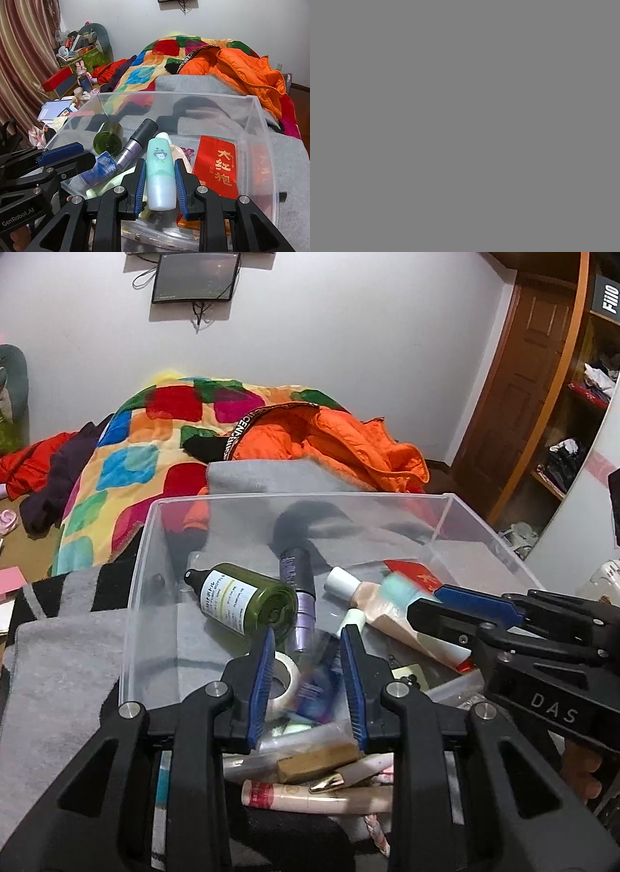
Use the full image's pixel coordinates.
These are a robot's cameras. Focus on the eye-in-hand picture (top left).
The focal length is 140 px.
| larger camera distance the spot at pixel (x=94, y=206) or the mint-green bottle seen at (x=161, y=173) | The mint-green bottle seen at (x=161, y=173). |
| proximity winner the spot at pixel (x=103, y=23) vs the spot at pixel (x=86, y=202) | The spot at pixel (x=86, y=202). |
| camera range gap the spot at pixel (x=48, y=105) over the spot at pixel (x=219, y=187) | 64.7 cm. |
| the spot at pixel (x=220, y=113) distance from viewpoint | 16.9 cm. |
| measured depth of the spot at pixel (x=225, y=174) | 13.8 cm. |
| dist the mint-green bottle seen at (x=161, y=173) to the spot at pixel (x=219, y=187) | 6.5 cm. |
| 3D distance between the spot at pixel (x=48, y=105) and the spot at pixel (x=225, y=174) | 105.6 cm. |
